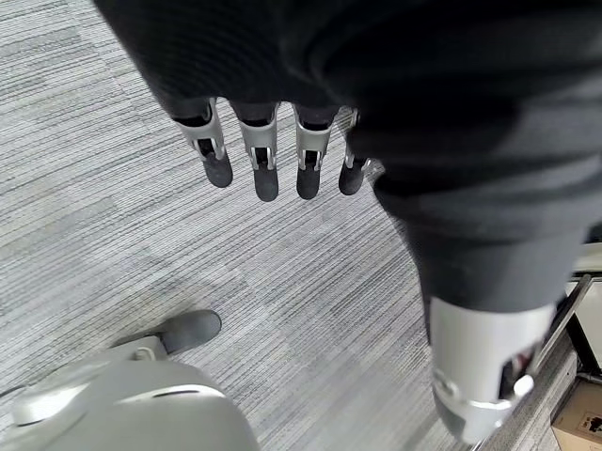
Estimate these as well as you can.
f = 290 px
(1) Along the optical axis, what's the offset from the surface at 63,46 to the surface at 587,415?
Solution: 0.361 m
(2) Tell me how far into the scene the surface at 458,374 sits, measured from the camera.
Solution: 0.072 m
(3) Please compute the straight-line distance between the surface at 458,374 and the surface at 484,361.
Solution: 0.008 m
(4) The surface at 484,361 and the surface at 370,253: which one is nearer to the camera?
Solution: the surface at 484,361
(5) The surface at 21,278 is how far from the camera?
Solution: 0.441 m
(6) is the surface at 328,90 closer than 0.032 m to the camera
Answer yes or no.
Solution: no
